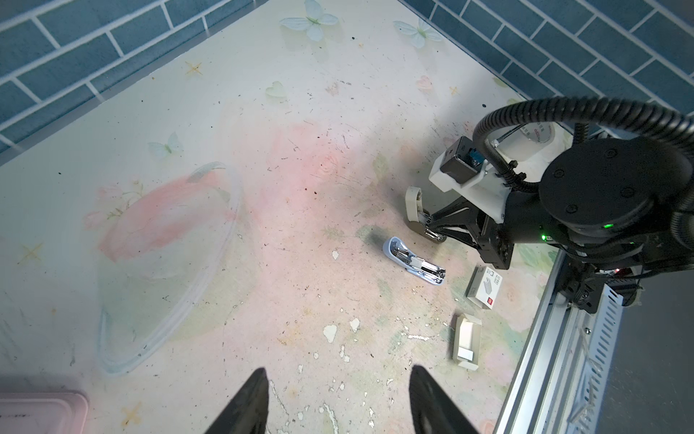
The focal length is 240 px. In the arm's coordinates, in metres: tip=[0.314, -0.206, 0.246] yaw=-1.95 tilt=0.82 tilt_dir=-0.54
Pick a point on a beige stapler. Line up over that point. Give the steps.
Beige stapler: at (415, 203)
Going straight down, the gripper lands at: (303, 345)
Gap right in the image ≈ 0.144 m
Gap up in the image ≈ 0.169 m
Image right, in the arm's axes = (cos(yaw), sin(yaw)) = (cos(-1.95), sin(-1.95)) = (-0.370, -0.929)
Image up, in the arm's axes = (-sin(yaw), cos(yaw)) = (0.929, -0.370)
Move = gap right * image right + gap up * image up = 0.144 * (-0.370, -0.929) + 0.169 * (0.929, -0.370) = (0.104, -0.196) m
Goal = tip + move = (0.314, -0.206) + (0.104, -0.196) = (0.418, -0.402) m
Length of the move = sqrt(0.104^2 + (-0.196)^2) = 0.222 m
Lined up before the move (within 0.02 m)? 0.222 >= 0.02, so no
